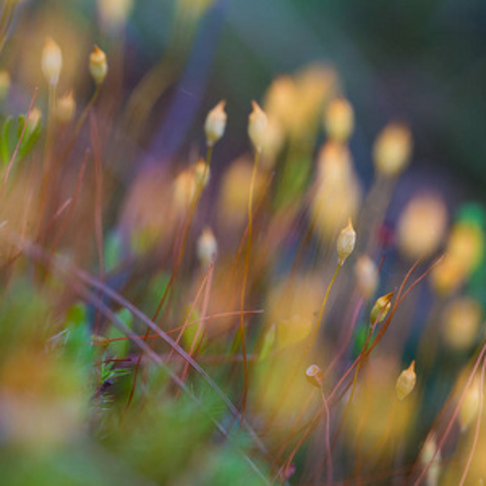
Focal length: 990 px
Operator: Find the distance between the thin stalk at (245, 276) and the camera. In meters, please.
Robot: 0.100 metres
